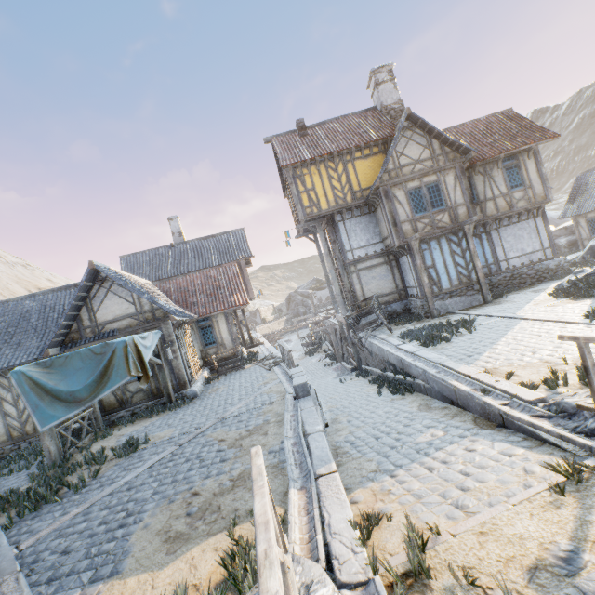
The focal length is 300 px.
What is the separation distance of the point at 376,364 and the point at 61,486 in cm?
1212

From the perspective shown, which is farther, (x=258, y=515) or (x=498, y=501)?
(x=498, y=501)

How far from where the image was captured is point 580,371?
208 inches

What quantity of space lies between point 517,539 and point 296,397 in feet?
18.9

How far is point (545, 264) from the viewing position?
15.9 m

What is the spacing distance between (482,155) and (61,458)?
21632mm

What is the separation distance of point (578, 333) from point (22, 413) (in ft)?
61.8

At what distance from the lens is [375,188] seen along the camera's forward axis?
48.0 ft

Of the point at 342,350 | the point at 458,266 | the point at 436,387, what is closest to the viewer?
the point at 436,387

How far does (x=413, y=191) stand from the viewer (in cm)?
1482

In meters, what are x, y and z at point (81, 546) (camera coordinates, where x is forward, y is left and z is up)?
(4.69, 3.41, -3.92)

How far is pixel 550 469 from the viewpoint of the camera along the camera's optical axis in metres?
3.29

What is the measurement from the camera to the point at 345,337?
65.9 ft

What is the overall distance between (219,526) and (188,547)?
441 millimetres

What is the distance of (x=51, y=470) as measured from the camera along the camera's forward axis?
8547 millimetres

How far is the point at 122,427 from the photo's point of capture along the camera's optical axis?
11.1 metres

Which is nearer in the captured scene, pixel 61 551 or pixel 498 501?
pixel 498 501

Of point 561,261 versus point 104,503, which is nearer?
point 104,503

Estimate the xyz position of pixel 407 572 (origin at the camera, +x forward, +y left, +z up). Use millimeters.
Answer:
(2723, -1008, -2514)

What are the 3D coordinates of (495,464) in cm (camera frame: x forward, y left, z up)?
(401, -266, -225)

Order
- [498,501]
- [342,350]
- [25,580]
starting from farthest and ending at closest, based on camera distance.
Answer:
[342,350], [25,580], [498,501]

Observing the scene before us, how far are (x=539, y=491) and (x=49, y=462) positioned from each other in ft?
38.0

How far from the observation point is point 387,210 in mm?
14961
